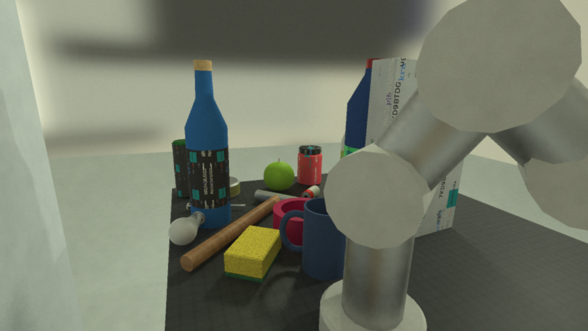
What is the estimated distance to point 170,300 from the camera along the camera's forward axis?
0.363 meters

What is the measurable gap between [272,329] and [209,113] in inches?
13.73

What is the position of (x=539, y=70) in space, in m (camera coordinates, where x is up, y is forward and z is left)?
(0.054, 0.165, -0.140)

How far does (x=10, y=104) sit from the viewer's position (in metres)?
0.520

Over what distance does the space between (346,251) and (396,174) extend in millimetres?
111

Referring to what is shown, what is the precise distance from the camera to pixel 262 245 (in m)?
0.424

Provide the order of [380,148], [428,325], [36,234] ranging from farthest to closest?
[36,234] → [428,325] → [380,148]

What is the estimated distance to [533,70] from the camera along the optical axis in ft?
0.547

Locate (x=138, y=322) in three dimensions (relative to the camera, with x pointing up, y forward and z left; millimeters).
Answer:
(-742, 1375, 736)

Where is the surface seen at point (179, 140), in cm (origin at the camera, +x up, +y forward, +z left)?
(5.7, 67.0, 26.5)

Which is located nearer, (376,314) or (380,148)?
(380,148)

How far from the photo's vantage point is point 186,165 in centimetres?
66.4

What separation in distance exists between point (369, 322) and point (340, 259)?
12.6 centimetres

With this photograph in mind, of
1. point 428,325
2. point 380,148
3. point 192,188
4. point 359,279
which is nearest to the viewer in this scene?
point 380,148

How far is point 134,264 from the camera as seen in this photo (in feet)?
5.917

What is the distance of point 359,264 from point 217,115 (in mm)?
362

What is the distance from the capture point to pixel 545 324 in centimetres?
33.8

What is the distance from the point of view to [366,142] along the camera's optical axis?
48.4 centimetres

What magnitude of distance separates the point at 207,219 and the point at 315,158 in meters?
0.336

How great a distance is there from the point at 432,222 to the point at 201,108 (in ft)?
1.533

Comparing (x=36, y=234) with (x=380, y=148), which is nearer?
(x=380, y=148)

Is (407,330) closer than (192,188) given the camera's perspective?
Yes

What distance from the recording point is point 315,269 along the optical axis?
407mm
